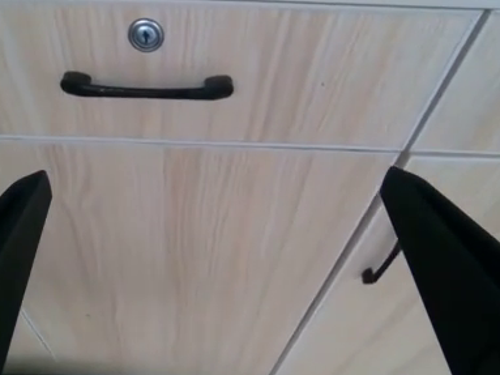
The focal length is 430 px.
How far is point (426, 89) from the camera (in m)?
0.293
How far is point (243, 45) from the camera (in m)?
0.258
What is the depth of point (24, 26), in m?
0.242
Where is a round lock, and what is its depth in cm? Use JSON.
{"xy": [146, 34], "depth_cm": 24.9}
